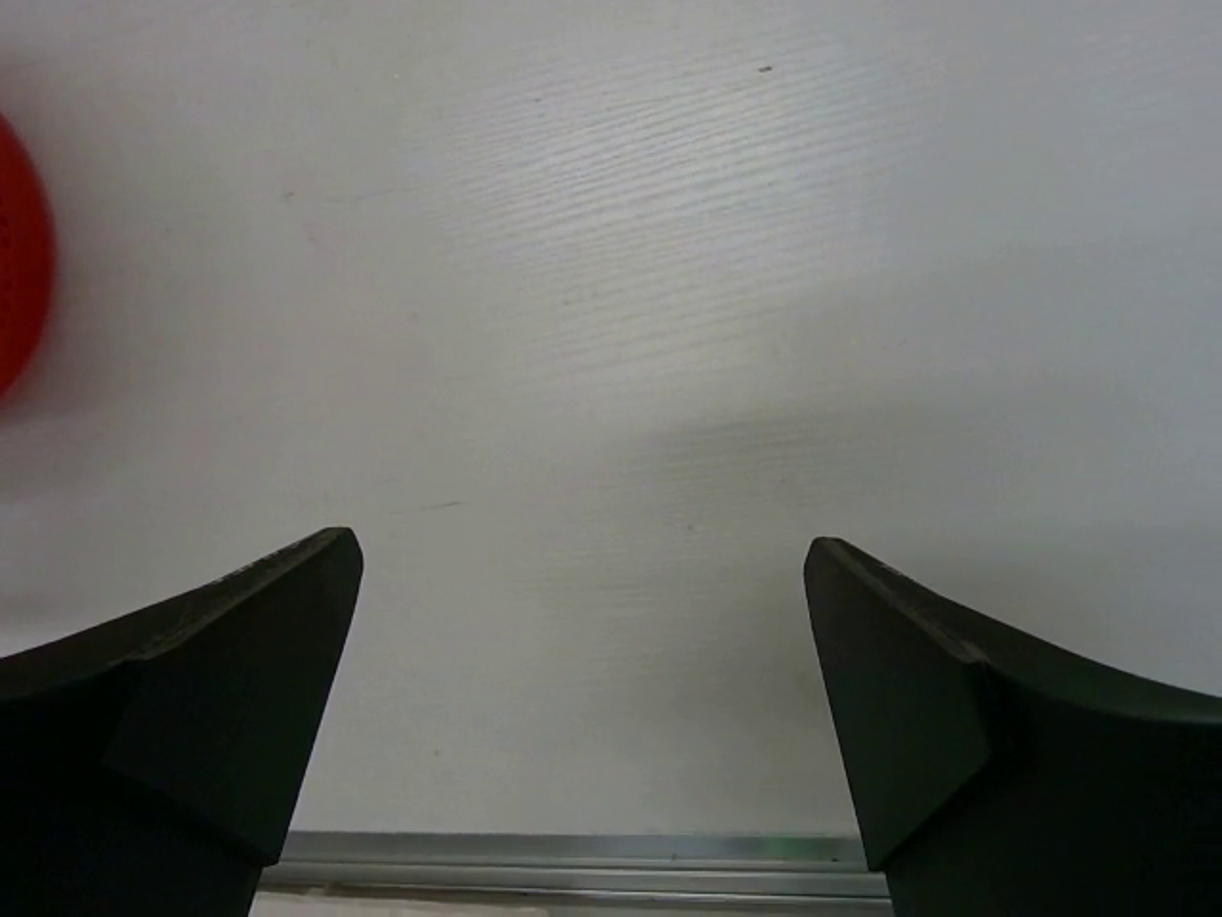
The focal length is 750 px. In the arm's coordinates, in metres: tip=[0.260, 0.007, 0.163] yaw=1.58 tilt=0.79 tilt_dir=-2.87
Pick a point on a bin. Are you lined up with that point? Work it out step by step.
Bin: pixel (16, 249)
Going straight down, the gripper lands at: (692, 465)
Offset right in the image ≈ -0.308 m
Offset up in the image ≈ 0.090 m
Image right, in the arm's axes = (cos(yaw), sin(yaw)) = (cos(1.58), sin(1.58)) = (-0.009, 1.000)
Image up, in the arm's axes = (-sin(yaw), cos(yaw)) = (-1.000, -0.009)
Move = offset right · image right + offset up · image up = -0.308 · (-0.009, 1.000) + 0.090 · (-1.000, -0.009) = (-0.087, -0.309) m
New position = tip + move = (0.260, 0.007) + (-0.087, -0.309) = (0.173, -0.302) m
Distance to move = √((-0.087)² + (-0.309)²) = 0.321 m
Lined up (within 0.02 m)? 0.321 ≥ 0.02, so no
